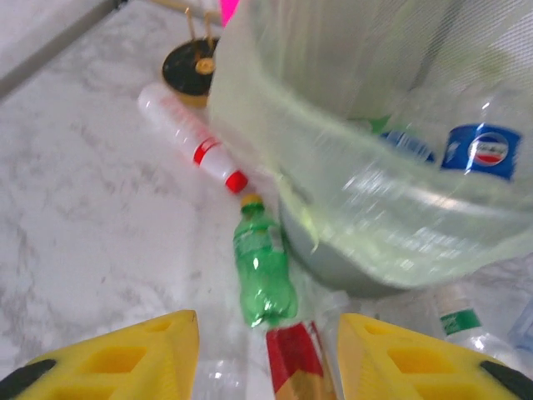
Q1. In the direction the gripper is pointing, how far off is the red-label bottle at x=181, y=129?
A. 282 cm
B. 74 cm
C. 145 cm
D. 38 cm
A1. D

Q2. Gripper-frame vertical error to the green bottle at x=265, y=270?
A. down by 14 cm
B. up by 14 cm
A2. A

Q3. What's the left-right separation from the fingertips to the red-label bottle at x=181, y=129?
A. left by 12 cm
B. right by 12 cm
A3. A

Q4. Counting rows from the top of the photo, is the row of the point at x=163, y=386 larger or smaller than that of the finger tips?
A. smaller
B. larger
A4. B

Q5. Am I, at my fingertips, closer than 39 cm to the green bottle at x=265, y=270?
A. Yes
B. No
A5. A

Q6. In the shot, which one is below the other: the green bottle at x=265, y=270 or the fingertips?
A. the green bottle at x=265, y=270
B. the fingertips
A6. B

